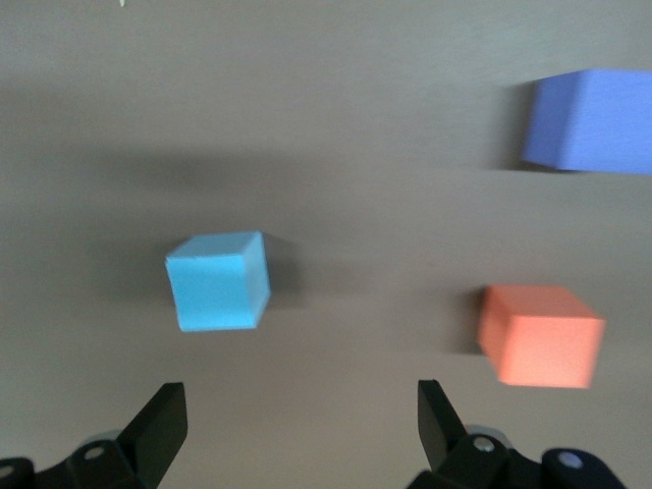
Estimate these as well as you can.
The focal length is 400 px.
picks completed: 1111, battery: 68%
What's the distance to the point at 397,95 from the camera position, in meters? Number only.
0.295

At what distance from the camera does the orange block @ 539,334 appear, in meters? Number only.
0.289

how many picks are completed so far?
1111 picks

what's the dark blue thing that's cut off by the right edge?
It's a dark blue block.

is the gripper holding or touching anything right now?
No, the gripper is open and not holding or touching anything.

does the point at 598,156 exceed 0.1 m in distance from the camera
yes

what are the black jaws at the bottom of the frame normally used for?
They're used for gripping and picking up objects.

